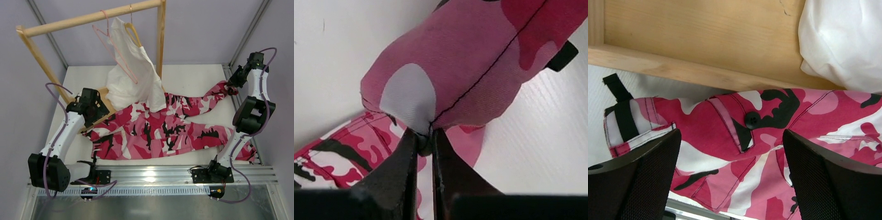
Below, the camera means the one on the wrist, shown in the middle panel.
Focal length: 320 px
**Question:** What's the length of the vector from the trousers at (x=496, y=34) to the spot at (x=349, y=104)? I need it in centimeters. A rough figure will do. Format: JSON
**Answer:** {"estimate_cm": 23}

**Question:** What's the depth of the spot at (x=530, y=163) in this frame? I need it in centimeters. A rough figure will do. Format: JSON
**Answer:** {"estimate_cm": 30}

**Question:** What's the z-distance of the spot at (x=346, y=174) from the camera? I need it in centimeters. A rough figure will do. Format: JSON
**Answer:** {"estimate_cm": 36}

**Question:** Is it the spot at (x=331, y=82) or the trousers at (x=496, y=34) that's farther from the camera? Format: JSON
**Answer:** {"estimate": "spot at (x=331, y=82)"}

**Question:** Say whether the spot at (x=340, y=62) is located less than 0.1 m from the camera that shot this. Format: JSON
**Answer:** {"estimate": false}

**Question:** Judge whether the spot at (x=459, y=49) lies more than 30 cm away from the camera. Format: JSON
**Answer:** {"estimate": false}

